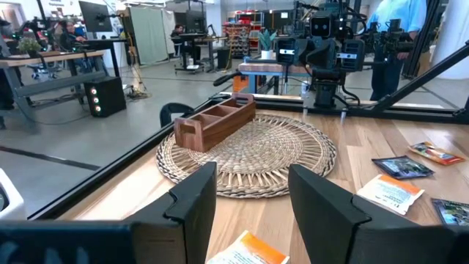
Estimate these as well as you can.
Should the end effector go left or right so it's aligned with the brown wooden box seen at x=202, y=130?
left
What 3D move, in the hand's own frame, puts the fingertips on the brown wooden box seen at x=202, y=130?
left: 7.8 centimetres; down: 9.9 centimetres; forward: 34.7 centimetres
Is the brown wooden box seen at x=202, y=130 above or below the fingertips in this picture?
above
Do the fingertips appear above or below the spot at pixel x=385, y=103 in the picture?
below
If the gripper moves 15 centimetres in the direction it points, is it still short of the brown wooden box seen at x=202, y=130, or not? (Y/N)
Y
